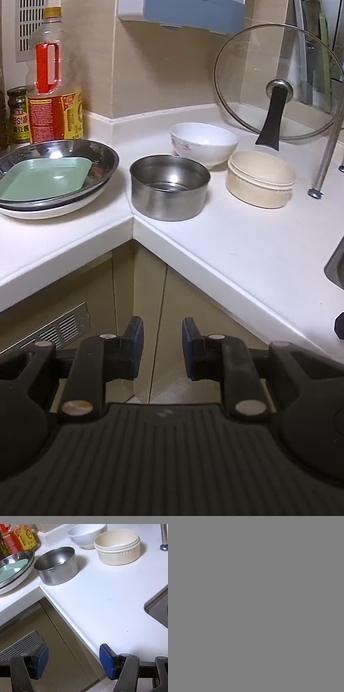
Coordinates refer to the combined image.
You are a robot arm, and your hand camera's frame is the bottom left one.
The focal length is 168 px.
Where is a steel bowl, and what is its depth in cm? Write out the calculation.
Position in the image: (57, 568)
Endpoints: (37, 572), (77, 560)
Apparent span = sqrt((77 - 37)^2 + (572 - 560)^2) = 42 px
Physical span ≈ 10.2 cm
Depth = focal length * physical span / apparent span = 168 * 10.2 / 42 = 40.8 cm
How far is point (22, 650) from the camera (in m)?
0.550
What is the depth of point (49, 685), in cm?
74.0
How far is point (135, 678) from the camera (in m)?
0.068
